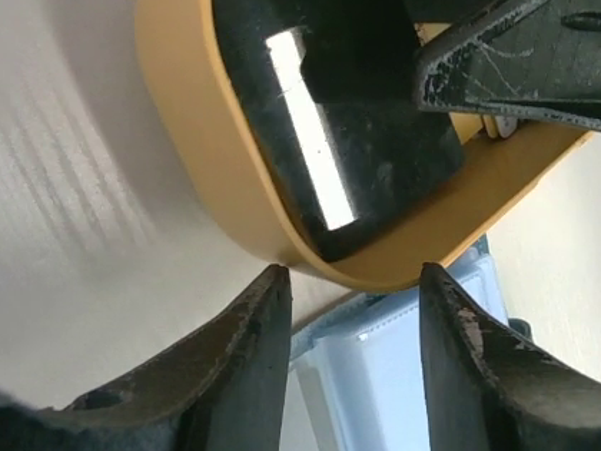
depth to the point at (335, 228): 15.8cm
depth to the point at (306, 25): 15.1cm
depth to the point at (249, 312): 11.0cm
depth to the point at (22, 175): 13.8cm
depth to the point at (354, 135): 16.1cm
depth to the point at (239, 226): 13.9cm
